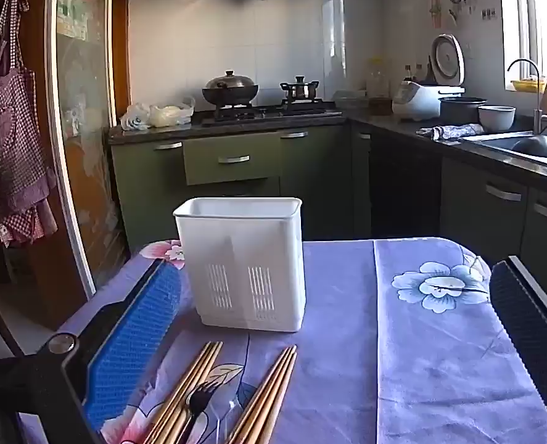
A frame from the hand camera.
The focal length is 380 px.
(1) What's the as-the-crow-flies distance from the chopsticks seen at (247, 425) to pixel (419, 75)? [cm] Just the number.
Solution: 211.3
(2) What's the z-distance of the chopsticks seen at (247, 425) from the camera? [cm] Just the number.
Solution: 32.8
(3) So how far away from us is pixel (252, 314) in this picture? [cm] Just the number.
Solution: 46.3
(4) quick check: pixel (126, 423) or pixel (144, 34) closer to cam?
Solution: pixel (126, 423)
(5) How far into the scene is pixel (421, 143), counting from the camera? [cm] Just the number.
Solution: 121.1
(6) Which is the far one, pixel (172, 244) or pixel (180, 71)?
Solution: pixel (180, 71)
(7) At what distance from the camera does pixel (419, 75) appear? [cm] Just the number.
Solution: 195.7
